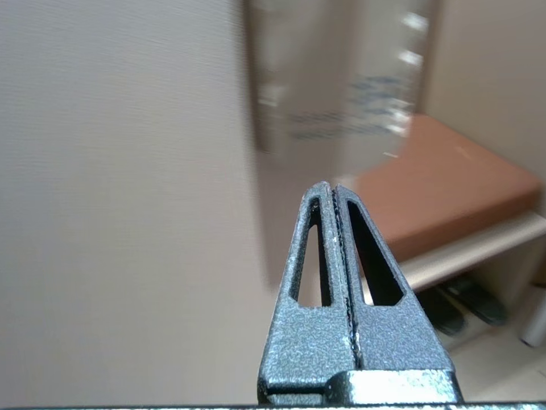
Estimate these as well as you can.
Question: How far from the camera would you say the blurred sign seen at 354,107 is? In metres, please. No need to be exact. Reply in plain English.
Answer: The z-distance from the camera to the blurred sign seen at 354,107 is 0.22 m.

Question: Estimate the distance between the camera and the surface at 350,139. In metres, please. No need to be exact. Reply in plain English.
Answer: The surface at 350,139 appears at a camera distance of 0.24 m.

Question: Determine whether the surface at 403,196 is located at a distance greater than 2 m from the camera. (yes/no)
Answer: No

